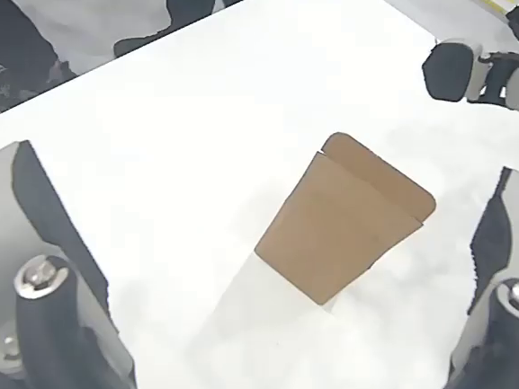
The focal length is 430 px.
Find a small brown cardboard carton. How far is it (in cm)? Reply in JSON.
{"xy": [350, 207], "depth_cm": 29.9}
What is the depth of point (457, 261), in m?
0.48
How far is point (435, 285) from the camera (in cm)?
44.5
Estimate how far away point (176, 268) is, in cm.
34.8
